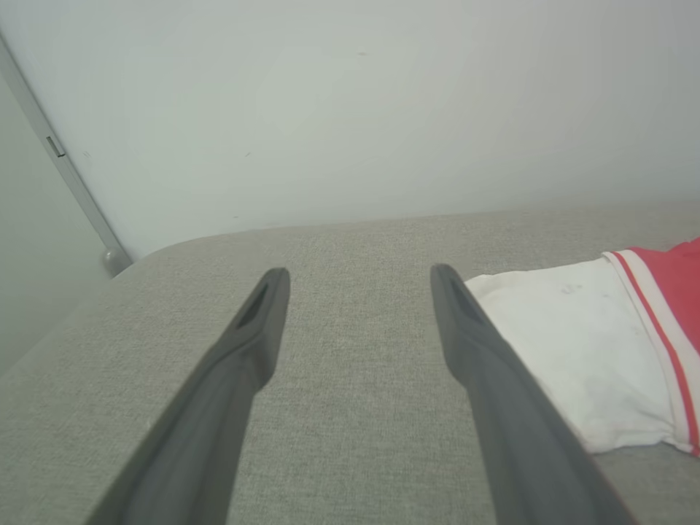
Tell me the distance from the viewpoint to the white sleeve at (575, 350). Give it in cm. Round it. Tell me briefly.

I'd estimate 19 cm.

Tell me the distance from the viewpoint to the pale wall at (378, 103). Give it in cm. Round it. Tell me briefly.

I'd estimate 50 cm.

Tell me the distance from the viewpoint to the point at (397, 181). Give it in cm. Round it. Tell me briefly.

I'd estimate 56 cm.

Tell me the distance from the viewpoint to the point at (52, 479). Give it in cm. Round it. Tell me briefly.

I'd estimate 20 cm.

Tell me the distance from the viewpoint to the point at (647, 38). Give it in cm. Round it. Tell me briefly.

I'd estimate 39 cm.

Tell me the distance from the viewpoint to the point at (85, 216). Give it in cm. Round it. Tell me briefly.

I'd estimate 68 cm.

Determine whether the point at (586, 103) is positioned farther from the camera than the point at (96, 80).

No

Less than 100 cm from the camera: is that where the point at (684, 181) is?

Yes

